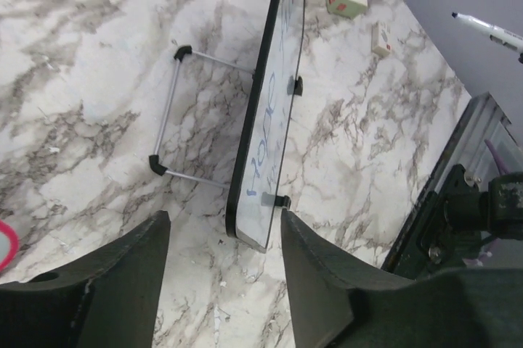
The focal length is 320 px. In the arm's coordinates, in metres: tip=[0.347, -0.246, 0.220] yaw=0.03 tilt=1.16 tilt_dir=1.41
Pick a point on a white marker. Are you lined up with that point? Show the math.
White marker: at (498, 34)
Going straight down, the gripper lands at: (152, 239)
Error right in the picture ≈ 0.225 m
Error up in the picture ≈ 0.155 m
Picture right, in the arm's axes = (cos(yaw), sin(yaw)) = (cos(0.03), sin(0.03)) = (1.000, 0.030)
Picture up, in the arm's axes = (-sin(yaw), cos(yaw)) = (-0.030, 1.000)
Move = error right × picture right + error up × picture up = 0.225 × (1.000, 0.030) + 0.155 × (-0.030, 1.000) = (0.220, 0.162) m
Target = tip + move = (0.347, -0.246) + (0.220, 0.162) = (0.567, -0.084) m
Length of the move = √(0.220² + 0.162²) = 0.273 m
Lined up (within 0.02 m)? 0.273 ≥ 0.02, so no
